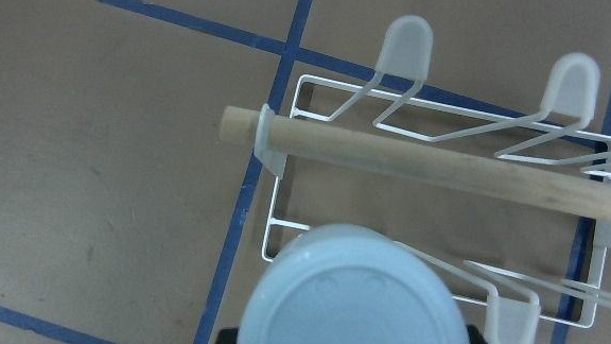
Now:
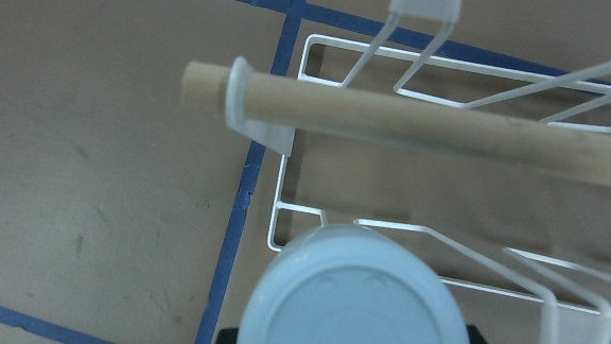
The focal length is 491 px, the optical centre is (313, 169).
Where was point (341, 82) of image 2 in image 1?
[328, 116]
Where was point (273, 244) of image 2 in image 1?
[266, 255]
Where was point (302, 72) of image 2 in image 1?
[295, 106]
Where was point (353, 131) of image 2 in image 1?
[349, 161]
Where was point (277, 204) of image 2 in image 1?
[270, 220]
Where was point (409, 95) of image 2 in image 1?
[388, 129]
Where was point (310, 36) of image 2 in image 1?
[302, 76]
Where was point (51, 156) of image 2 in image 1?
[66, 174]
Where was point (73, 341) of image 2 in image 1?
[81, 342]
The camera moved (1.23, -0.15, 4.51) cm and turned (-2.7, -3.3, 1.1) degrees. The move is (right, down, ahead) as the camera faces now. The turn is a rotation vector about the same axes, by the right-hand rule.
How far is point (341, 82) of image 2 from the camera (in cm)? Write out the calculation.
Same point in image 1: (328, 116)
Lens distortion: small
With the camera's turn undone = (328, 116) rotated by (2.7, 3.3, -1.1) degrees = (355, 92)
Disparity in x = 355 - 341 = 14 px
Pixels from centre = 355 - 313 = 42 px
Depth = (focal length * move right - pixels from centre * move ahead) / disparity = (491 * 1.23 - 42 * 4.51) / 14 = (603.93 - 189.42) / 14 = 414.51 / 14 = 29.6 cm
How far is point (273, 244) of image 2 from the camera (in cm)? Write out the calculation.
Same point in image 1: (266, 255)
Lens distortion: small
With the camera's turn undone = (266, 255) rotated by (2.7, 3.3, -1.1) degrees = (296, 232)
Disparity in x = 296 - 273 = 23 px
Pixels from centre = 296 - 313 = -17 px
Depth = (focal length * move right - pixels from centre * move ahead) / disparity = (491 * 1.23 - (-17) * 4.51) / 23 = (603.93 - (-76.67)) / 23 = 680.6 / 23 = 29.6 cm
